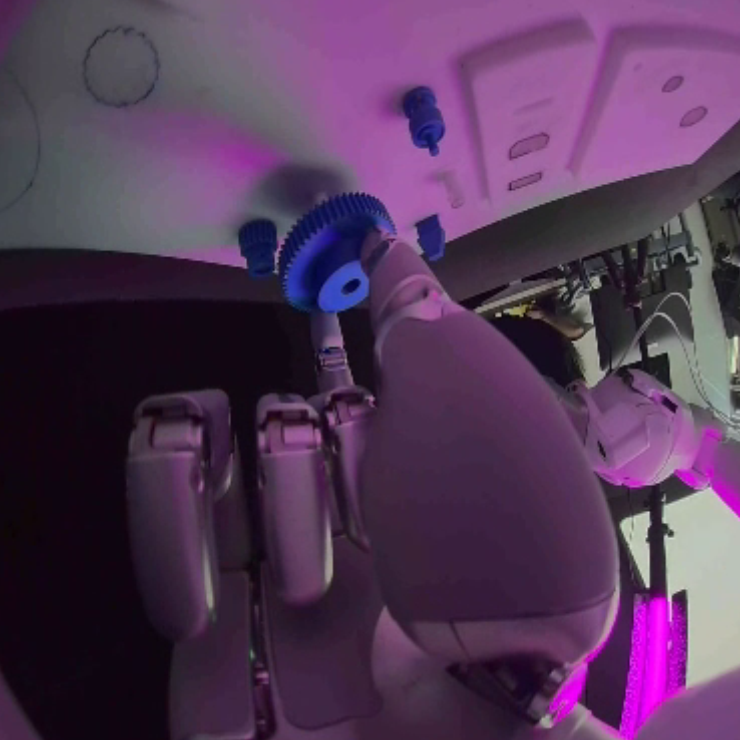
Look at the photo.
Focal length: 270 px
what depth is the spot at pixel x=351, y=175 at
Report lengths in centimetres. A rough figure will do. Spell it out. twelve centimetres
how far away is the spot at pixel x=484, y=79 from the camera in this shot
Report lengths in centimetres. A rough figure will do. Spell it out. seven centimetres
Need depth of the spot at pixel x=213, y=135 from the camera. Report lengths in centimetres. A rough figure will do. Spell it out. eight centimetres
